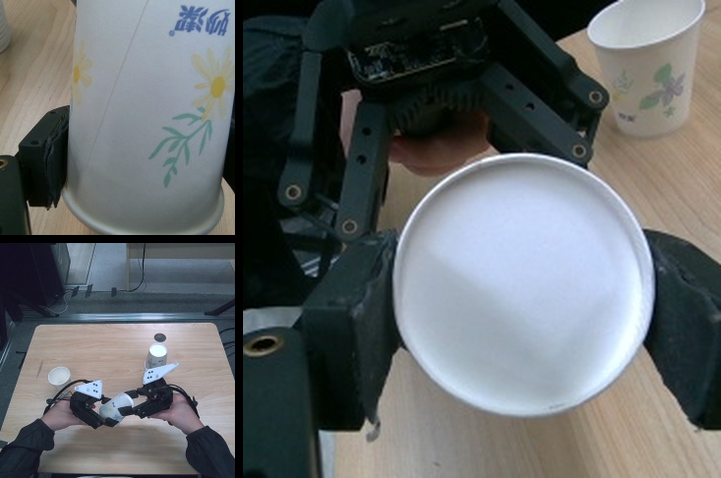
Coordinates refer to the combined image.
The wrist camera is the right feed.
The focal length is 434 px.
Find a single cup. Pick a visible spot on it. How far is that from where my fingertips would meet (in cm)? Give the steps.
Where the fingertips would meet: pixel (515, 271), depth ≈ 11.2 cm
Single cup: pixel (646, 60), depth ≈ 27.0 cm
Ahead = object depth − fingertip depth = 27.0 − 11.2 = 15.8 cm
Right of the fingertips ≈ 9.5 cm
Down from the fingertips ≈ -12.1 cm
Distance = √(ahead² + right² + down²) = √(15.8² + 9.5² + (-12.1)²) = 22.1 cm
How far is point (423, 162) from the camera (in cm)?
20.9
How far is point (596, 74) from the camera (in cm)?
40.0
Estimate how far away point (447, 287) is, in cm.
8.7
